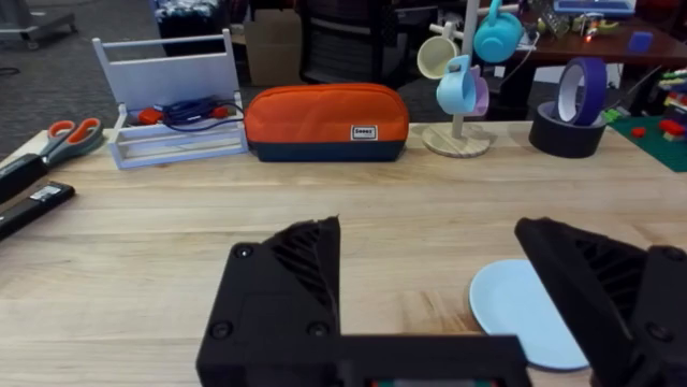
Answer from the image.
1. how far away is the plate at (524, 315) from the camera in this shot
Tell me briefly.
In this image, the depth of the plate at (524, 315) is roughly 344 mm.
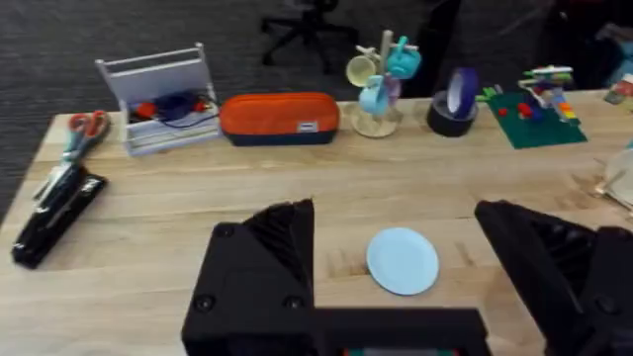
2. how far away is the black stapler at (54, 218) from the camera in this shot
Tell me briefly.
In this image, the depth of the black stapler at (54, 218) is roughly 593 mm.
